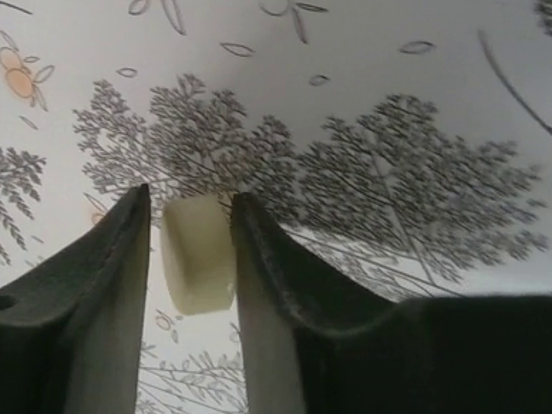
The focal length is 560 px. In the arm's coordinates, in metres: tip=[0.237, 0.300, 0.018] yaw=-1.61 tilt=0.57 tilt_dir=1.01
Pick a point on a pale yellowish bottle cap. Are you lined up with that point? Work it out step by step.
Pale yellowish bottle cap: pixel (197, 253)
Where the gripper would land: (198, 193)
Error right in the picture ~ 0.005 m
Error up in the picture ~ -0.012 m
Picture right, in the arm's axes = (cos(yaw), sin(yaw)) = (cos(-1.61), sin(-1.61)) = (-0.039, -0.999)
Picture up, in the arm's axes = (-sin(yaw), cos(yaw)) = (0.999, -0.039)
Move = error right * picture right + error up * picture up = 0.005 * (-0.039, -0.999) + (-0.012) * (0.999, -0.039) = (-0.012, -0.005) m
New position = tip + move = (0.237, 0.300) + (-0.012, -0.005) = (0.225, 0.295) m
Distance to move = sqrt((-0.012)**2 + (-0.005)**2) = 0.013 m
Lined up (within 0.02 m)? 0.013 < 0.02, so yes
